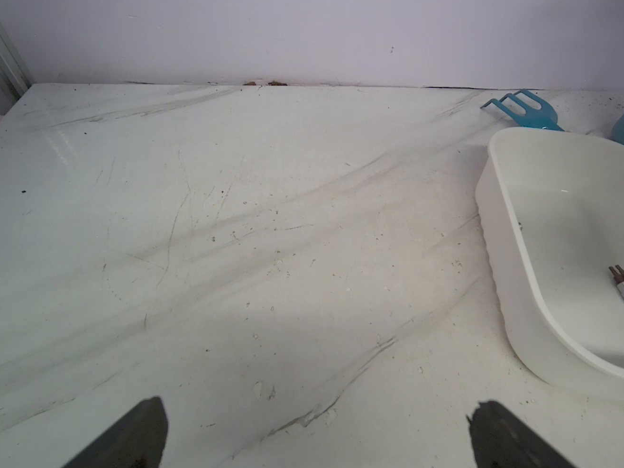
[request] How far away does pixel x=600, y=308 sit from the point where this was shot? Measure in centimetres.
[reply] 27.5 centimetres
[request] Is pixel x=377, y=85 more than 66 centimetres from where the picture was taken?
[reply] no
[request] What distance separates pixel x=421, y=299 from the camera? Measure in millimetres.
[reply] 281 millimetres
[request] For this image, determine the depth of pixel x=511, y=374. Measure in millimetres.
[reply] 242 millimetres
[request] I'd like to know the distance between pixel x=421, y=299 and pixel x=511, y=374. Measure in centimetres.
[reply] 8.5 centimetres
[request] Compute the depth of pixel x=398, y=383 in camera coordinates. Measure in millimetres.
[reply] 238 millimetres
